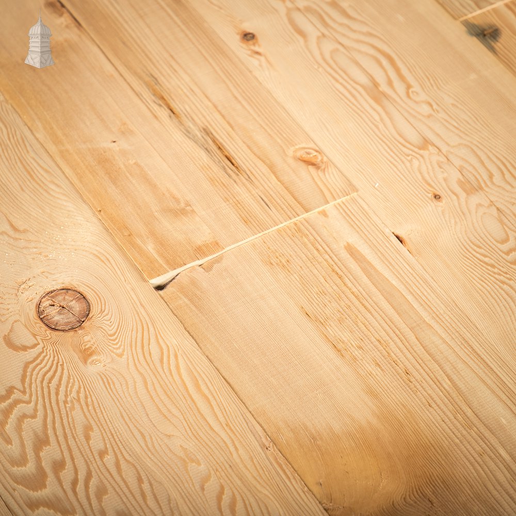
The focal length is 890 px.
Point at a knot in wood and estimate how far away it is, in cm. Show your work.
Pixel: (63, 309)
Endpoints: (37, 310), (89, 308)
Size in the image = sqrt((89 - 37)**2 + (310 - 308)**2) = 52 px
True size ~ 3.9 cm
Depth = focal length * true size / size in the image = 890 * 3.9 / 52 = 66.8 cm
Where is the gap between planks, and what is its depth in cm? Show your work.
Pixel: (174, 273)
Endpoints: (150, 284), (356, 191)
Size in the image = sqrt((356 - 150)**2 + (284 - 191)**2) = 226 px
True size ~ 17.6 cm
Depth = focal length * true size / size in the image = 890 * 17.6 / 226 = 69.3 cm
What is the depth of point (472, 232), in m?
0.729
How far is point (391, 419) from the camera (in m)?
0.659
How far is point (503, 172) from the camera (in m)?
0.758
